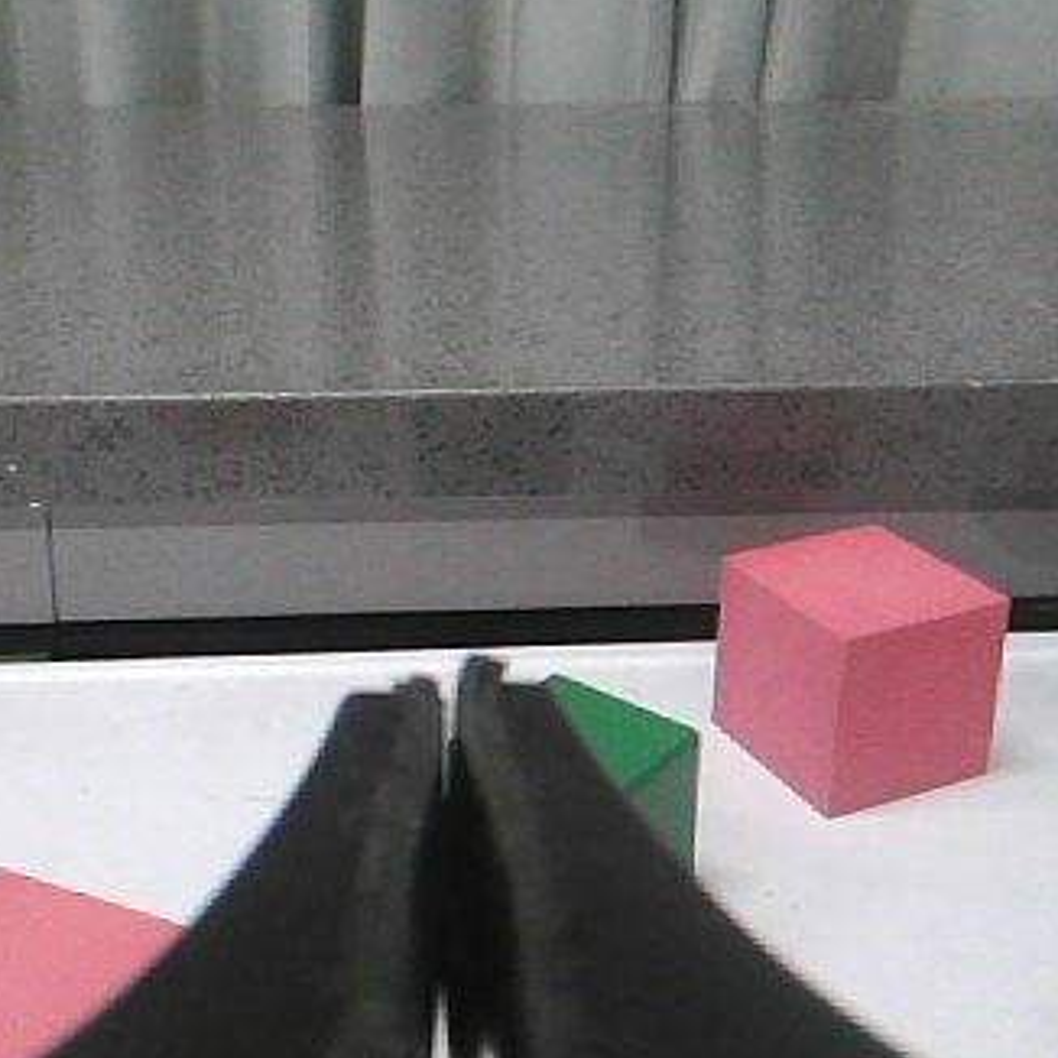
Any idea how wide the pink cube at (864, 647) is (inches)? 3.3 in
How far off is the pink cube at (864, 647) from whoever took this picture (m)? 0.453 m
